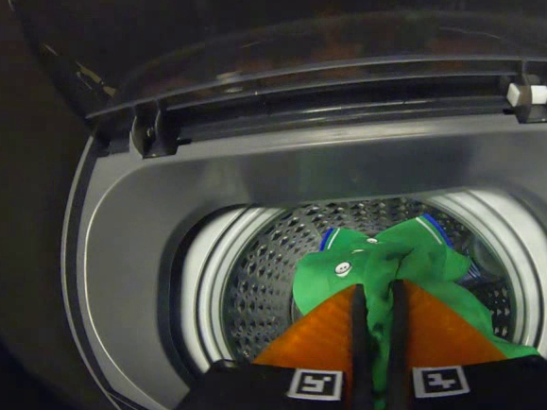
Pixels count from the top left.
In this picture, how far from the camera is the top-loading washing machine at pixel (x=145, y=230)?
[1] 391 millimetres
[2] 208 millimetres
Answer:
2
Is it point (x=405, y=13) or point (x=212, y=186) that's closer to the camera?
[1] point (x=212, y=186)
[2] point (x=405, y=13)
Answer:
2
How far away does point (x=365, y=7) sit from the point where this was shot?
[1] 104 millimetres
[2] 73 millimetres
Answer:
1
depth from camera for point (x=470, y=343)
[1] 54 millimetres
[2] 111 millimetres
[3] 159 millimetres
[4] 78 millimetres
Answer:
4
Find the distance between point (x=493, y=213) and the camera.
[1] 108 millimetres
[2] 169 millimetres
Answer:
2
How far is point (x=287, y=109) from where the picture was taken?
[1] 160 millimetres
[2] 75 millimetres
Answer:
1
What distance is there between the top-loading washing machine at pixel (x=145, y=230) and point (x=287, y=109)?
[1] 279 millimetres
[2] 67 millimetres
[3] 137 millimetres
Answer:
3
How far is point (x=511, y=108) from where the picture was taken?
[1] 204 millimetres
[2] 115 millimetres
Answer:
2
